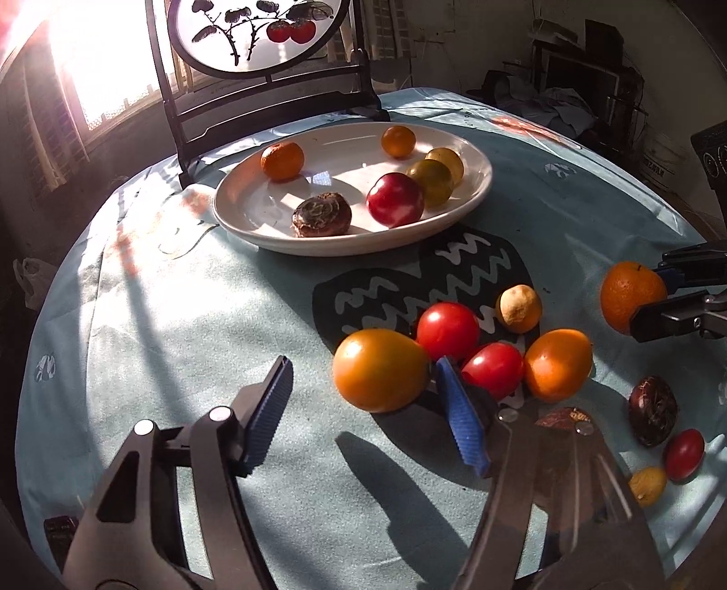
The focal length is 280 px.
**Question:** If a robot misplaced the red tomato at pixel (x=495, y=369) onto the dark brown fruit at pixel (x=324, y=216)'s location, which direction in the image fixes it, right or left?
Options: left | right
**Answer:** right

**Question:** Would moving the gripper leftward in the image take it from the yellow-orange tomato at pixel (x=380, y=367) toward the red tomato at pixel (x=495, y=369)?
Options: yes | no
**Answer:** no

